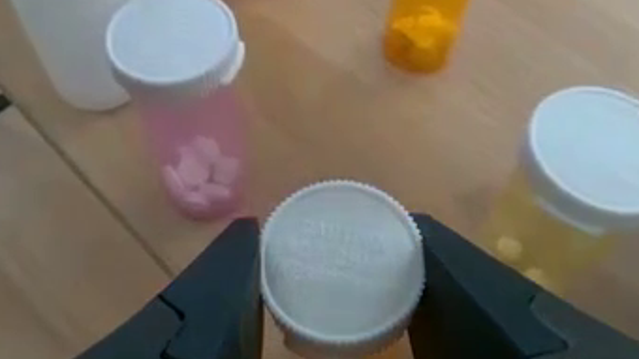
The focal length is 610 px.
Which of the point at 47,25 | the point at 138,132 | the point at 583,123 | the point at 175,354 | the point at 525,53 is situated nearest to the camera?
the point at 175,354

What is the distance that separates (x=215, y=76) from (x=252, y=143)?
64mm

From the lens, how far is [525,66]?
199 mm

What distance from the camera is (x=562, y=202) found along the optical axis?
0.106 metres

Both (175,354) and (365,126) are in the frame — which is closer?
(175,354)

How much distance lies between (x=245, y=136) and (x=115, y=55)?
68 millimetres

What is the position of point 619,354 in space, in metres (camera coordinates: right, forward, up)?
(0.030, 0.065, -0.018)

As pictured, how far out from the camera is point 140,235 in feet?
0.530

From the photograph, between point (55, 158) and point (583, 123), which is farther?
point (55, 158)

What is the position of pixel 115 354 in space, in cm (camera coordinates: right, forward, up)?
(-2.0, 6.0, -1.7)

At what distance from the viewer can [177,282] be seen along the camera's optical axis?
7.9cm

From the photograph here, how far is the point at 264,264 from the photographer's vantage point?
95 millimetres

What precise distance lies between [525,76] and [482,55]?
0.015 m

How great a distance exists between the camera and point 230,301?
0.073 m

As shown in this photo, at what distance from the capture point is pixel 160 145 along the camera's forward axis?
0.135 m

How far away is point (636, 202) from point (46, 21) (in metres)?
0.139

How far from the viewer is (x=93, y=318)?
0.300 meters
